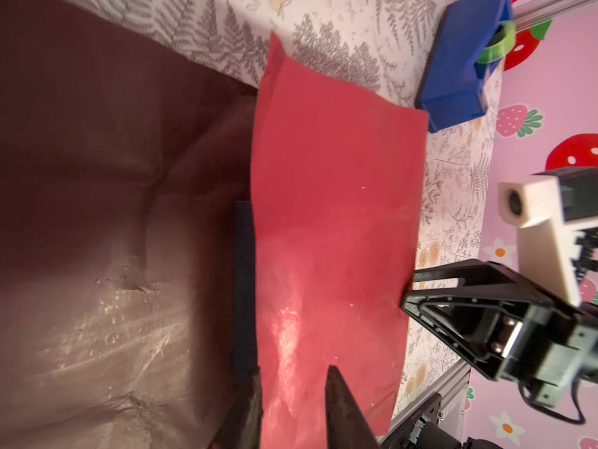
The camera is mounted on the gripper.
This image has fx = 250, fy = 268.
**Point column 182, row 312 — depth (centimeters)? Format: JSON**
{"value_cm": 16.4}

**Point column 514, row 97 — depth (centimeters)? Format: JSON**
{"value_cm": 59.8}

**Point column 123, row 416 — depth (centimeters)? Format: JSON**
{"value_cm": 14.6}

**Point column 458, row 313 — depth (centimeters)? Format: JSON**
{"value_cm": 20.8}

**Point column 383, row 194 — depth (centimeters)? Format: JSON**
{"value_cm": 17.8}

